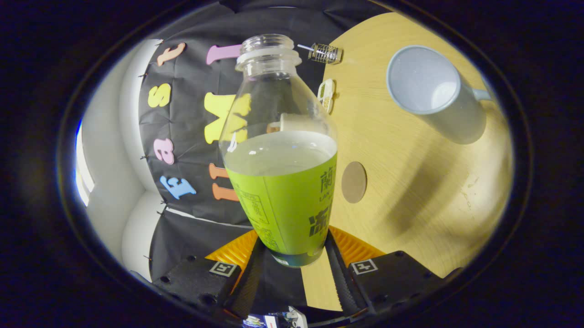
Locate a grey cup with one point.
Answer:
[434, 91]

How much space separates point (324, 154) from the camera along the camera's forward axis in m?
0.066

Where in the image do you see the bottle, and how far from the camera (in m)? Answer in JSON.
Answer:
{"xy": [283, 150], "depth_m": 0.060}

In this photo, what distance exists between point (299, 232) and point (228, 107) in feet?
2.675

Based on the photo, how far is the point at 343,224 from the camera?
1.083 ft

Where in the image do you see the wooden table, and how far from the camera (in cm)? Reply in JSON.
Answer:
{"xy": [410, 191], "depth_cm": 15.2}

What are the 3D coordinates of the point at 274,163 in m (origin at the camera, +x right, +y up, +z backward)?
(-0.009, 0.002, -0.061)

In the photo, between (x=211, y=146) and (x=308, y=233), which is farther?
(x=211, y=146)

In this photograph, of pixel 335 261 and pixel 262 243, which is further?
pixel 262 243

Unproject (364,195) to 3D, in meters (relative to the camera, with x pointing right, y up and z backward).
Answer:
(0.139, -0.066, -0.273)

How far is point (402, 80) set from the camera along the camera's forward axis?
0.496 feet

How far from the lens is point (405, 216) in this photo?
150mm

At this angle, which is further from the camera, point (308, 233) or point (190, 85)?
point (190, 85)

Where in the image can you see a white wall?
[109,182]

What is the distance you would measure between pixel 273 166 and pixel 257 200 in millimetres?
24

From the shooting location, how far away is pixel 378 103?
240mm

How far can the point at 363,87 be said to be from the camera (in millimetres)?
290

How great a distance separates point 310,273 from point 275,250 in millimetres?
604

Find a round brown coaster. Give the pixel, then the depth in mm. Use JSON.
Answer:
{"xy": [354, 182], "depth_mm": 323}

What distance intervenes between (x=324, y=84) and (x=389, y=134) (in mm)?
480

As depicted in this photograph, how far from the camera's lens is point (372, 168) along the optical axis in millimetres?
260

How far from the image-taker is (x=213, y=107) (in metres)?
0.669
